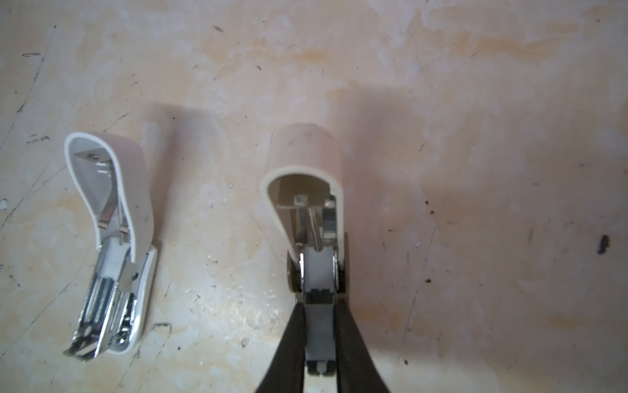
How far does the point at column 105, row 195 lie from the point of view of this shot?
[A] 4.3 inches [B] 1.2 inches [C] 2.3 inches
A
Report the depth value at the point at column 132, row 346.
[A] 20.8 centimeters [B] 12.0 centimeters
B
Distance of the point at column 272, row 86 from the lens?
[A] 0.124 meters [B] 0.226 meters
A
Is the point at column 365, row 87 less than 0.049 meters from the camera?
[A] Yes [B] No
B
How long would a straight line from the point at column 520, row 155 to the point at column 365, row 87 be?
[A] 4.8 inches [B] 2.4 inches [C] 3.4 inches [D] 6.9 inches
C
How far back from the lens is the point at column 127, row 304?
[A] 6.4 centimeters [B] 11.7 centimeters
B
